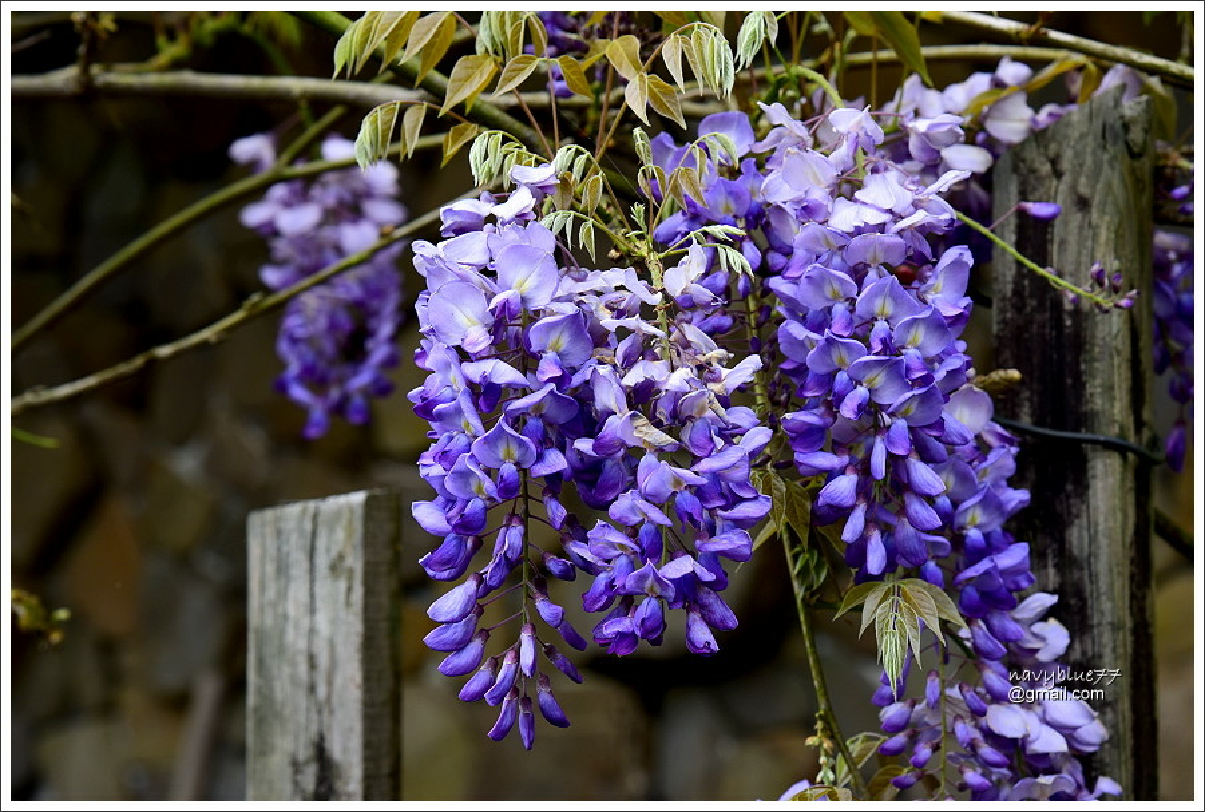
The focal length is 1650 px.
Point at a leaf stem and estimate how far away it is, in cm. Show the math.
Pixel: (819, 672)
Endpoints: (779, 535), (859, 795)
Span in the image = √((859 − 779)² + (795 − 535)²) = 272 px
Real span ≈ 9.0 cm
Distance from the camera = focal length × real span ÷ span in the image = 1650 × 9.0 ÷ 272 = 54.6 cm
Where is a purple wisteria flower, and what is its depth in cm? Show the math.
Pixel: (908, 422)
Endpoints: (823, 122), (1015, 796)
Span in the image = √((1015 − 823)² + (796 − 122)²) = 701 px
Real span ≈ 21.9 cm
Distance from the camera = focal length × real span ÷ span in the image = 1650 × 21.9 ÷ 701 = 51.5 cm
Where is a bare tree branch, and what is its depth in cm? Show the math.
Pixel: (210, 332)
Endpoints: (14, 416), (463, 195)
Span in the image = √((463 − 14)² + (416 − 195)²) = 500 px
Real span ≈ 22.5 cm
Distance from the camera = focal length × real span ÷ span in the image = 1650 × 22.5 ÷ 500 = 74.2 cm
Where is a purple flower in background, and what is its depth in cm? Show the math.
Pixel: (343, 304)
Endpoints: (324, 143), (351, 422)
Span in the image = √((351 − 324)² + (422 − 143)²) = 280 px
Real span ≈ 14.3 cm
Distance from the camera = focal length × real span ÷ span in the image = 1650 × 14.3 ÷ 280 = 84.3 cm
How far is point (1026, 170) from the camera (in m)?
0.62
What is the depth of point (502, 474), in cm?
44.9
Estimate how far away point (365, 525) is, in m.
0.64
